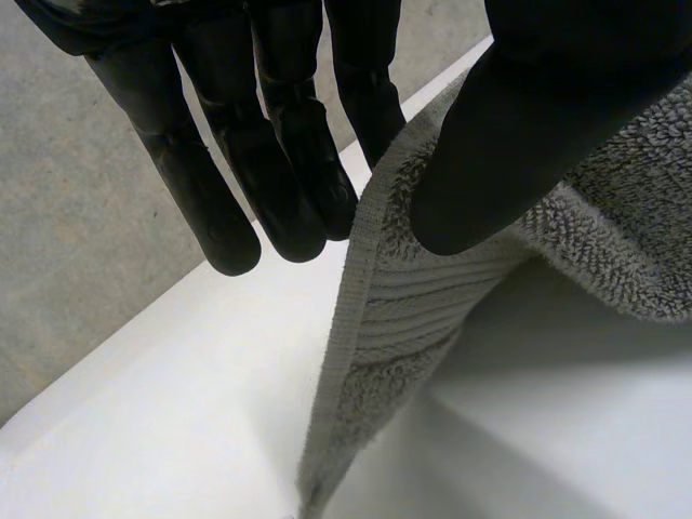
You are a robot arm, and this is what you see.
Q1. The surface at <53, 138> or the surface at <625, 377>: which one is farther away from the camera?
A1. the surface at <53, 138>

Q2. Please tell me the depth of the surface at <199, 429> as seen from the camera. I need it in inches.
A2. 11.8 inches

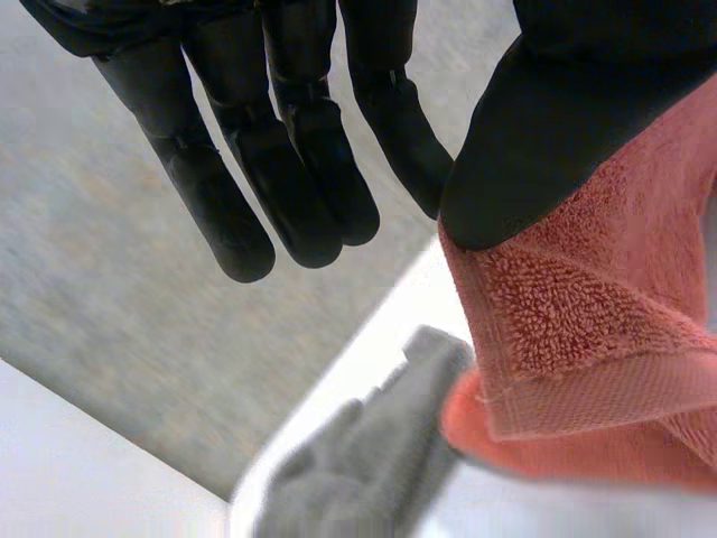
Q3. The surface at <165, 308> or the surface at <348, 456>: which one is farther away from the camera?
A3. the surface at <165, 308>

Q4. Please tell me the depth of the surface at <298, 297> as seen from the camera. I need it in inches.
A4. 27.9 inches

